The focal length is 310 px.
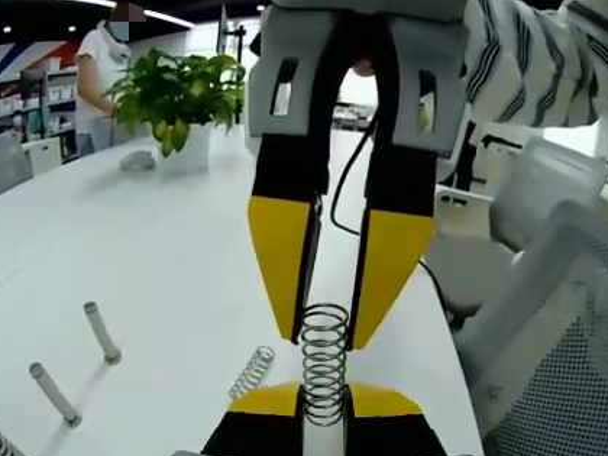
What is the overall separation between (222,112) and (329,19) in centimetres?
68.5

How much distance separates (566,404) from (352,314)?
0.654ft

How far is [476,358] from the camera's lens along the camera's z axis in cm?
23.1

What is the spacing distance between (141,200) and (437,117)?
0.601 meters

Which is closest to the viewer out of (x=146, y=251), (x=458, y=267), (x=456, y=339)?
(x=456, y=339)

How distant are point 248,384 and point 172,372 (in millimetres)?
64

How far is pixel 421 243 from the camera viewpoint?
0.089 metres

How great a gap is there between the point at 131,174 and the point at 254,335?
27.62 inches

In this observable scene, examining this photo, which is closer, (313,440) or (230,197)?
(313,440)

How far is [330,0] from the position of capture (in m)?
0.093

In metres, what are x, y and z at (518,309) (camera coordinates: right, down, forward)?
(0.184, 0.069, 0.210)

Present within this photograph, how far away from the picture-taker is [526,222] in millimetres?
931

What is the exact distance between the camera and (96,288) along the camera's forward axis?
294 millimetres

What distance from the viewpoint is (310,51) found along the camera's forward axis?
0.333 feet

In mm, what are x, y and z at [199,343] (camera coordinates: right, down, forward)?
(-93, 98, 241)

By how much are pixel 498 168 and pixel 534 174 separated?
2511 mm

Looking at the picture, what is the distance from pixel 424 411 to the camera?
0.183 meters

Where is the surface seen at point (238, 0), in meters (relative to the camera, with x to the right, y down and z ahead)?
(-1.254, -4.018, 4.237)

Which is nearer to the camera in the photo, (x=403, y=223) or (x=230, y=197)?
(x=403, y=223)

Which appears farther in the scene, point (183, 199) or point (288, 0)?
point (183, 199)

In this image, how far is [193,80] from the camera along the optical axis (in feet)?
2.021

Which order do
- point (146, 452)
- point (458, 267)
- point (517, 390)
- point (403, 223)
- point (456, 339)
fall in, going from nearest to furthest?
1. point (403, 223)
2. point (146, 452)
3. point (517, 390)
4. point (456, 339)
5. point (458, 267)

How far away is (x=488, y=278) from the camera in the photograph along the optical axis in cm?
88.7
